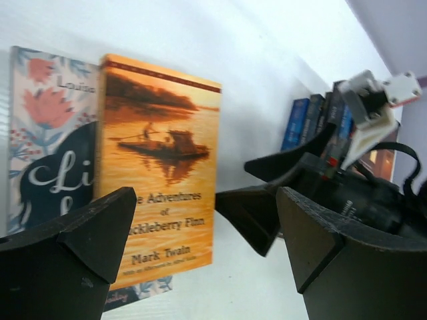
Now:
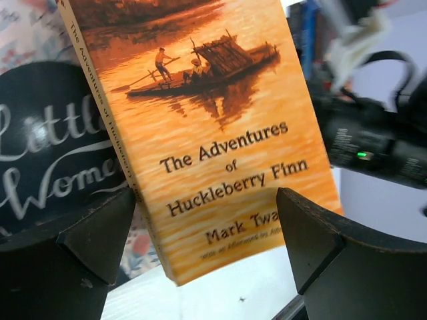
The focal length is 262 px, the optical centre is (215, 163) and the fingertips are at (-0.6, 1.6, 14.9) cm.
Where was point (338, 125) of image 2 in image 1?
[343, 197]
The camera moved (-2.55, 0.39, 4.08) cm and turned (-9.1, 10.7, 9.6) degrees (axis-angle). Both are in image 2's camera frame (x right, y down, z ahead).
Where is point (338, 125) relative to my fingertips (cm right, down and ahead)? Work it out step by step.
Match in image 1: (343, 197)
Lens distortion: small
With the camera's turn undone = (343, 197) rotated by (9.1, -10.7, -9.6) degrees = (287, 138)
Parallax in x = 287 - 338 = -51 px
Pixels from centre = 287 - 215 = 72 px
Depth = (focal length · move right - pixels from centre · move ahead) / parallax = (262 · (-2.55) - 72 · 4.08) / (-51) = (-668.1 - 293.76) / (-51) = -961.86 / (-51) = 18.9 cm
Right of the camera = (x - centre x) · depth / focal length = (338 - 215) · 18.9 / 262 = 8.9 cm
Down from the camera = (y - centre y) · depth / focal length = (125 - 163) · 18.9 / 262 = -2.7 cm
Offset = (right, down, depth) - fingertips = (8.9, -2.7, 18.9) - (-0.6, 1.6, 14.9) = (9.5, -4.3, 4.0) cm
Between the fingers? no
